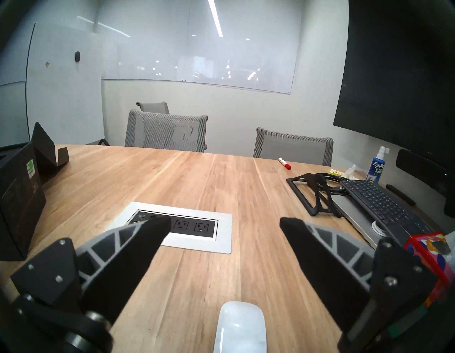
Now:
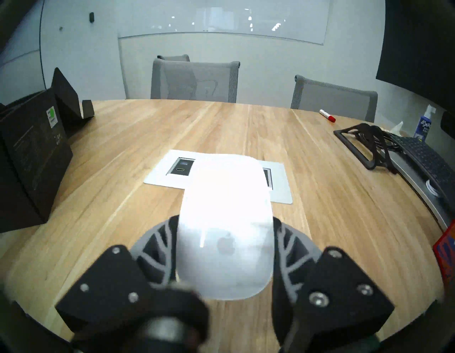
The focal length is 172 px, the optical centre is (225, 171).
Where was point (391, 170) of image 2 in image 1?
[336, 215]
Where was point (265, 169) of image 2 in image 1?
[213, 220]
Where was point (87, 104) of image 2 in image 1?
[63, 152]
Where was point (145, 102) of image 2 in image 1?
[118, 150]
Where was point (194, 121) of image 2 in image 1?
[160, 172]
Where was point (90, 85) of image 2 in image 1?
[72, 123]
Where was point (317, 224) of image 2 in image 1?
[249, 272]
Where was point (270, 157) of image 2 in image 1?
[221, 208]
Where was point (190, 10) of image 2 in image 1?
[171, 59]
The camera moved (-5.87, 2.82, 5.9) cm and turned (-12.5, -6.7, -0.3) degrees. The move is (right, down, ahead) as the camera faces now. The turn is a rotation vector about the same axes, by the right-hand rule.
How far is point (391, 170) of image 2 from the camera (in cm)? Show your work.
Same point in image 1: (336, 215)
Lens distortion: too large to triangulate
Depth ≈ 36.0 cm
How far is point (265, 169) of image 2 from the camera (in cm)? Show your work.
Same point in image 1: (213, 220)
Lens distortion: small
With the camera's turn undone = (213, 220) rotated by (12.5, 6.7, 0.3) degrees = (233, 181)
Disparity in x = 233 - 265 = -32 px
Pixels from centre = 233 - 225 = 8 px
Depth = (focal length * move right - pixels from centre * move ahead) / disparity = (172 * (-5.87) - 8 * 5.9) / (-32) = (-1009.64 - 47.2) / (-32) = -1056.84 / (-32) = 33.0 cm
